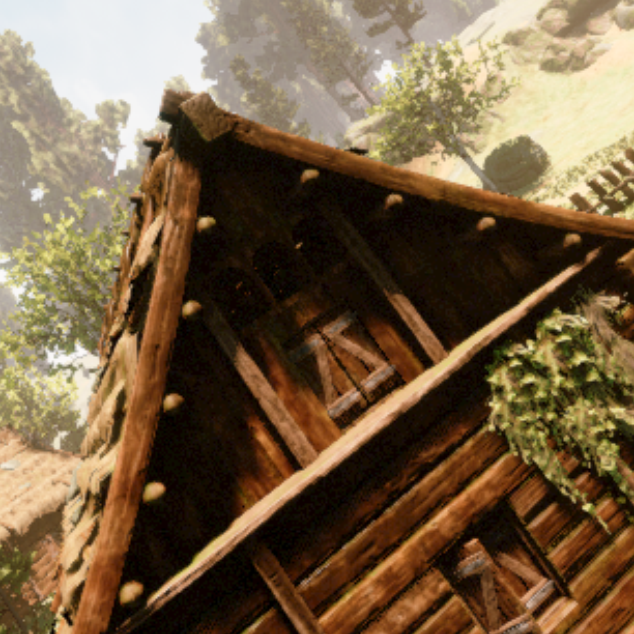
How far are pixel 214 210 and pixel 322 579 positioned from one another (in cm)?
424

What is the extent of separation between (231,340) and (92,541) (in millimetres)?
2664

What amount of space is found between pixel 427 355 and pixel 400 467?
143 cm

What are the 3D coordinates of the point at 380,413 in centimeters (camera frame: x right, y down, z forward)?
(63, 106, 776)

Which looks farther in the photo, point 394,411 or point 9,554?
point 9,554

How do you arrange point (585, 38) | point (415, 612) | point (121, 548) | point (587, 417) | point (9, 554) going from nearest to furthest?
point (121, 548)
point (415, 612)
point (587, 417)
point (9, 554)
point (585, 38)

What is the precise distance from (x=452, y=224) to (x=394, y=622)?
4.79 meters

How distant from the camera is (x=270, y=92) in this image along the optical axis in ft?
234

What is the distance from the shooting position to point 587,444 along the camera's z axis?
8434 millimetres

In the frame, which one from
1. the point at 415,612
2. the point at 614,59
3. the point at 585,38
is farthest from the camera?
the point at 585,38

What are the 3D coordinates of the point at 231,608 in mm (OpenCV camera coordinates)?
(-899, 2859, 6667)

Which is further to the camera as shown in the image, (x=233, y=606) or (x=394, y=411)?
(x=394, y=411)

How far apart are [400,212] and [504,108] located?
46769mm

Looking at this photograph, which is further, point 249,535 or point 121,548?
point 249,535

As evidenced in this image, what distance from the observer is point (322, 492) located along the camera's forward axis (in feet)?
23.8

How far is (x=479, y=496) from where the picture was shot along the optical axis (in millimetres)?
7880

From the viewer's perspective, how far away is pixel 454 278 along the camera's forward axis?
8860 mm

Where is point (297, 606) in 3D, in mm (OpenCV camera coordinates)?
(-257, 2847, 6815)

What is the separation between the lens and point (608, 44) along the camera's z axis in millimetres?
47769

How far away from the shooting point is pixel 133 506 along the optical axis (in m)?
6.31

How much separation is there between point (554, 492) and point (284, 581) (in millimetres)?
3353

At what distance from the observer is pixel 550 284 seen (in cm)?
873

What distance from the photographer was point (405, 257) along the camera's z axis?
28.5 ft
